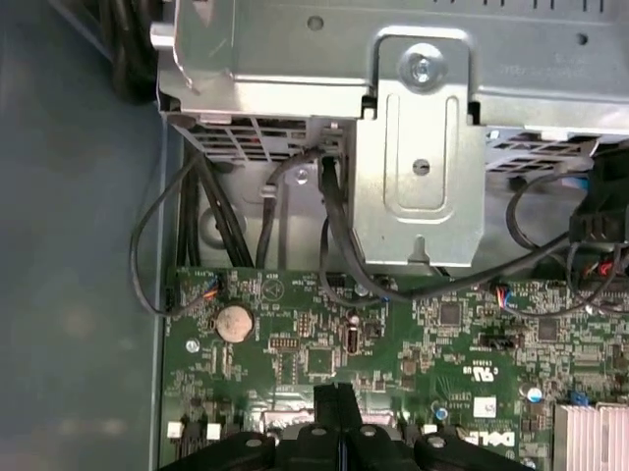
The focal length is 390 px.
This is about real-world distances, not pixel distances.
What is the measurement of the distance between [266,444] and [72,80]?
132 millimetres

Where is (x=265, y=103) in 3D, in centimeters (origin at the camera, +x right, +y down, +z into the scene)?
(-1.7, -5.0, 14.3)

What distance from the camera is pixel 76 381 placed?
14.0 centimetres

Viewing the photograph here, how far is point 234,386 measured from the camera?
8.65 inches

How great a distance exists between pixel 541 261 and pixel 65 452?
0.26 metres

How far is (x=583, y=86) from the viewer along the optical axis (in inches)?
5.68

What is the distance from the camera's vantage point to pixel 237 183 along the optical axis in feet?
0.79

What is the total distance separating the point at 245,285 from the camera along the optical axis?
221mm

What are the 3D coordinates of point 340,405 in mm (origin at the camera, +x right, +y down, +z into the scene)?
(9, 56, 130)

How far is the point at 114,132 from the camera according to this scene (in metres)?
0.16

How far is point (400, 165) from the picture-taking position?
0.465 feet

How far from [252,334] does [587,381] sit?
0.20m

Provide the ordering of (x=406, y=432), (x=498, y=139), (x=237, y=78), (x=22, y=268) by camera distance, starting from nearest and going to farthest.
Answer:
(x=22, y=268) → (x=237, y=78) → (x=498, y=139) → (x=406, y=432)

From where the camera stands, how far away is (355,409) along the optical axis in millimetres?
126

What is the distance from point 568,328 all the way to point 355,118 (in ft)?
0.60

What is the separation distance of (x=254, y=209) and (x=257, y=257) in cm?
3.0

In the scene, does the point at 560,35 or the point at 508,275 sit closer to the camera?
the point at 560,35

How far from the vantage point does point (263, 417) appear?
0.22 metres

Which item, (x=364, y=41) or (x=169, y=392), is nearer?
(x=364, y=41)

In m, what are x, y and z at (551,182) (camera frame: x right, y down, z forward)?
(0.149, -0.036, 0.241)

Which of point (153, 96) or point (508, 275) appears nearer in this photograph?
point (153, 96)

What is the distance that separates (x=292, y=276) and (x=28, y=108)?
143mm

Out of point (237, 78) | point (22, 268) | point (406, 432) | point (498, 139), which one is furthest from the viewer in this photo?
point (406, 432)
